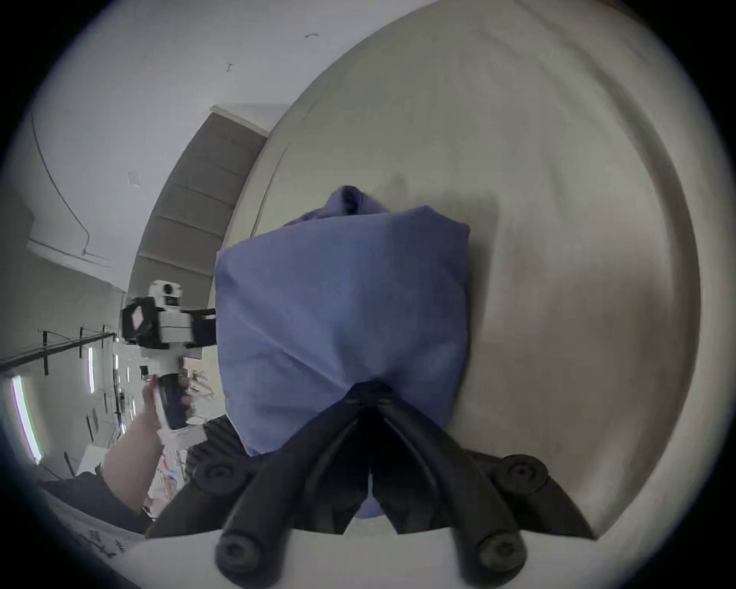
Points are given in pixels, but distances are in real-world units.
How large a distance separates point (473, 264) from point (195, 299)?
0.905 meters

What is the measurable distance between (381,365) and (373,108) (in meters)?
0.242

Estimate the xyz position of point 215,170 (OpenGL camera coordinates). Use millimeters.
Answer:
(-669, 547, -700)

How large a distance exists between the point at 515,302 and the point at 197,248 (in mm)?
951

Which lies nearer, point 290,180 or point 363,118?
point 363,118

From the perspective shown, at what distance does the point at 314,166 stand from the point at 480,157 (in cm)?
20.3

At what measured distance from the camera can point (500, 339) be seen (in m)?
0.072

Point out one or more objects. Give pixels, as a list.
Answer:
- blue shirt [342, 311]

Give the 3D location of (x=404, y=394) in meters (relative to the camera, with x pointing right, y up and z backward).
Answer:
(0.016, -0.045, -0.091)

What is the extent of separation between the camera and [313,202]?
0.201 m

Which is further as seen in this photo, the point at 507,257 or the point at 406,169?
the point at 406,169

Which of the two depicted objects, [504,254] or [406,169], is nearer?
[504,254]

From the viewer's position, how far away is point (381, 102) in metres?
0.168

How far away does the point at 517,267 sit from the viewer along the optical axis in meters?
0.072

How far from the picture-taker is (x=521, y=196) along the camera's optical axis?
74 mm

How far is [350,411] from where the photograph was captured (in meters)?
0.077

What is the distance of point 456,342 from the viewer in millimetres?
88

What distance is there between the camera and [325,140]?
0.233 m
